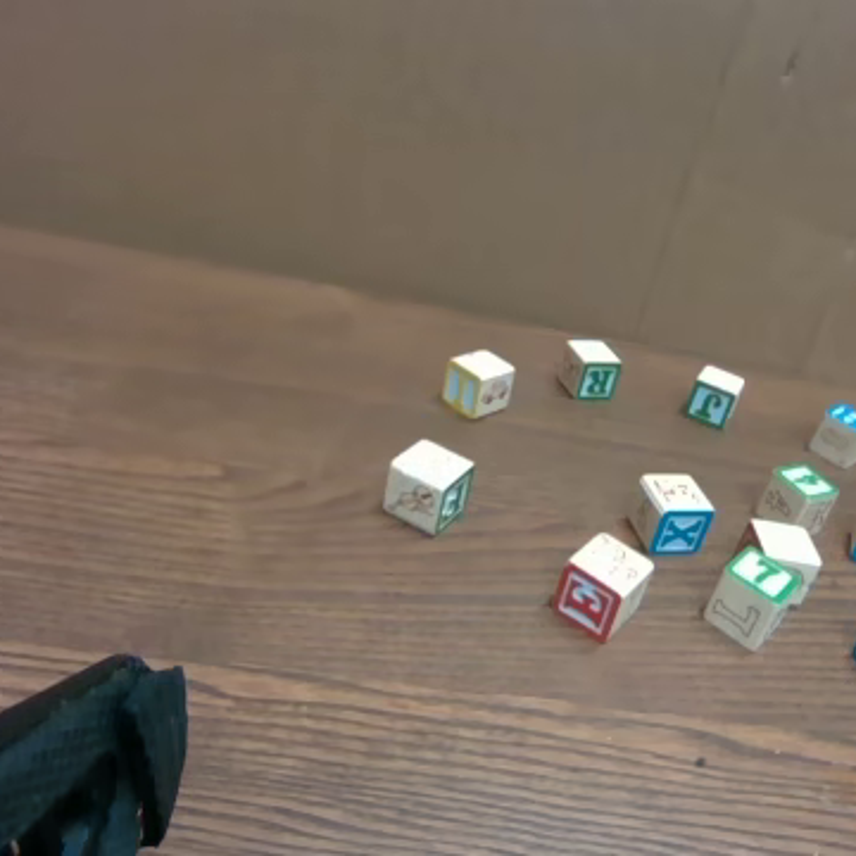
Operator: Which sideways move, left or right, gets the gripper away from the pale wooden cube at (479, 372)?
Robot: Right
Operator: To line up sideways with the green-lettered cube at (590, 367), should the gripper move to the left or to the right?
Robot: Right
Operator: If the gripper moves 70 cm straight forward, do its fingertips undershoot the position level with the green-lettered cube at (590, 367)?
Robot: No
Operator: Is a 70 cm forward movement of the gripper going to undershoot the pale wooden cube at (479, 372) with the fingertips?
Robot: No
